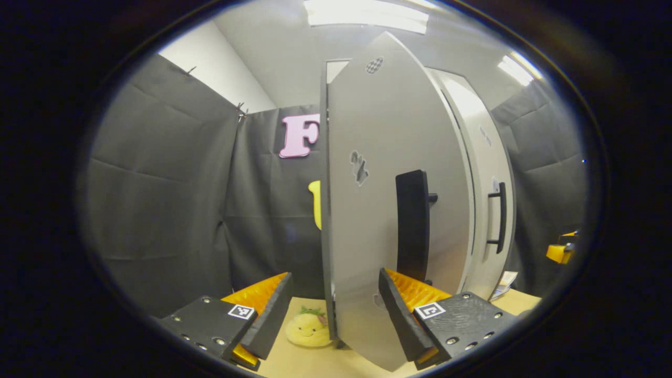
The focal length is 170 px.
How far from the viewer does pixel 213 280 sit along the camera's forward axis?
57.8cm

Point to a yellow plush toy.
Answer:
[307,328]

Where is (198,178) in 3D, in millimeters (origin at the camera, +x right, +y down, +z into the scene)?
(-705, -77, 648)

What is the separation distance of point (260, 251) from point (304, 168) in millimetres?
599

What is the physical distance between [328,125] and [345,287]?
423 millimetres

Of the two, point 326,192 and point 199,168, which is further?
point 199,168

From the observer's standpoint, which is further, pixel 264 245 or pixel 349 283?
pixel 264 245

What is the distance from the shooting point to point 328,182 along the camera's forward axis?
35.6 centimetres

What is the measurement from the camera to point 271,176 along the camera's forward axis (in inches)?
36.32

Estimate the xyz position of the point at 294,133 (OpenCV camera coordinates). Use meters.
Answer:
(-0.266, -0.431, 0.999)

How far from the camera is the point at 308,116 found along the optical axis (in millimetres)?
1034

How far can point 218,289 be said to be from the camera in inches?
22.73

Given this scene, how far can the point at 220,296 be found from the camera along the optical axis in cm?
56.4

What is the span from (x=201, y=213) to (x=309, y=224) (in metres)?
0.59

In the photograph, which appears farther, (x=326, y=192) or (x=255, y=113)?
(x=255, y=113)

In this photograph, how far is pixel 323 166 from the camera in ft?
1.16

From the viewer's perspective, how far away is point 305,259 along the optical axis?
83.0 cm

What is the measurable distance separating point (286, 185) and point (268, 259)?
0.49 meters
